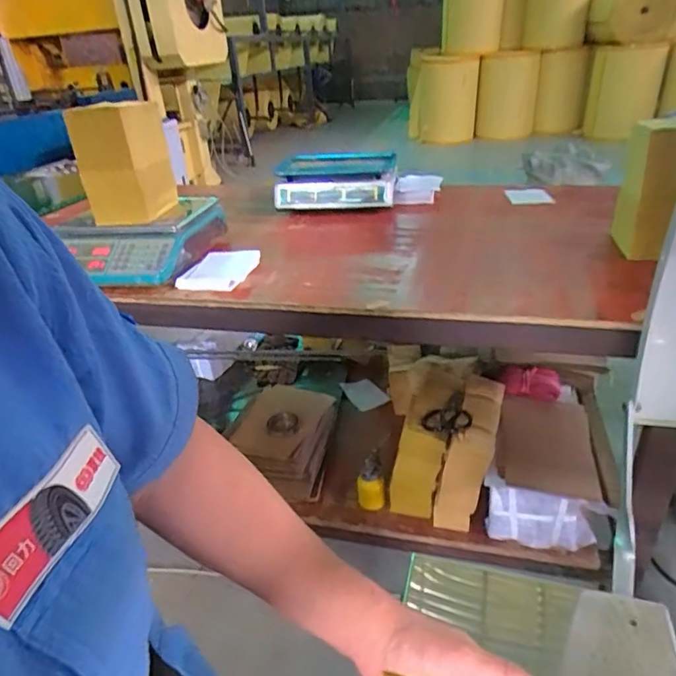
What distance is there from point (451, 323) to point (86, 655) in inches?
26.73

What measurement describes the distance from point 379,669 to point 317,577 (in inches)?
2.97

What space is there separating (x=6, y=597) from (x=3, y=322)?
0.100m

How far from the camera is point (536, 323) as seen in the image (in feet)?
2.560

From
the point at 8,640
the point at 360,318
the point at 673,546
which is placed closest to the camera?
the point at 8,640

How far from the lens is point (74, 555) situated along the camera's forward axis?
19.7 cm

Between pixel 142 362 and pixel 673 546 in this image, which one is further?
pixel 673 546

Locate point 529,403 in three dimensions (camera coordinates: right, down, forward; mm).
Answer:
(427, 145, 1129)

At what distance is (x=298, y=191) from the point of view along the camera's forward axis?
126.2 centimetres

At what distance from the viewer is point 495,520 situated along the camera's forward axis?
3.327ft

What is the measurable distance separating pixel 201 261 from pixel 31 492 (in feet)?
2.823

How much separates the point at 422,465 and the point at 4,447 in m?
0.933

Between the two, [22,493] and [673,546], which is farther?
[673,546]

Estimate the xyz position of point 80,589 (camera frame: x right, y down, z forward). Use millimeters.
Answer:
(-99, 97, 194)

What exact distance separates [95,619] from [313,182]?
1154 mm

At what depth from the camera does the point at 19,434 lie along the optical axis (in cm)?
19.3

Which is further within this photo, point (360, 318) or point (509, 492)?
point (509, 492)

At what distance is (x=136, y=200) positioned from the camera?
3.182ft

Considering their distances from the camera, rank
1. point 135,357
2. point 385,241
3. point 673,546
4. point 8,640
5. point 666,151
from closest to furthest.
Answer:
point 8,640 < point 135,357 < point 666,151 < point 385,241 < point 673,546

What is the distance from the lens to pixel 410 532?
105.6 cm

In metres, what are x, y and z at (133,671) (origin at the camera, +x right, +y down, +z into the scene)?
(-0.088, 0.143, 0.218)

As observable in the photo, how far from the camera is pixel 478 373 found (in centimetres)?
120.4

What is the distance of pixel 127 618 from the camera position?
0.687ft
